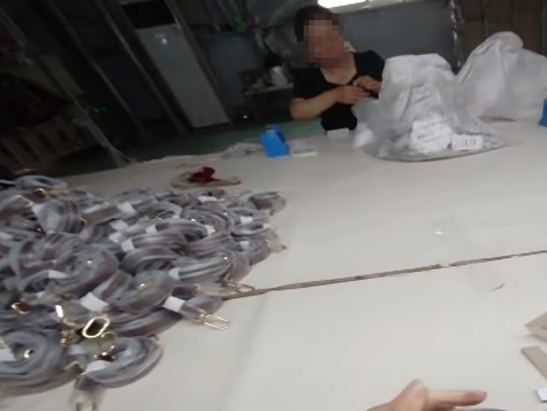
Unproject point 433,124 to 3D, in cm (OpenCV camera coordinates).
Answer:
(43.5, -30.3, 125.1)

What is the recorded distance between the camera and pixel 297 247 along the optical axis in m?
0.900

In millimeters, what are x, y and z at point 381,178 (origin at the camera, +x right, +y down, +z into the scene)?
(287, -106, 1218)

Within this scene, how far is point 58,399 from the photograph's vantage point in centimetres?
61.5

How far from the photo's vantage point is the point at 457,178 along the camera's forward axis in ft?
3.466

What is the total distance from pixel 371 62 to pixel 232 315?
5.818 feet

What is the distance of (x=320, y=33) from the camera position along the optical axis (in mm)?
1860

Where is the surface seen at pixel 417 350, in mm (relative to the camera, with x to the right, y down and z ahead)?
(166, 229, 480)

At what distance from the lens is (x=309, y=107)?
1963 millimetres

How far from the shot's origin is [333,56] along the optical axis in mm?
1999

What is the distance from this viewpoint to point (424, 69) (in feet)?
4.283

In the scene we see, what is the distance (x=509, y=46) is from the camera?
1486 mm

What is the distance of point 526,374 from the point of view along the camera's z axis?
1.259 feet
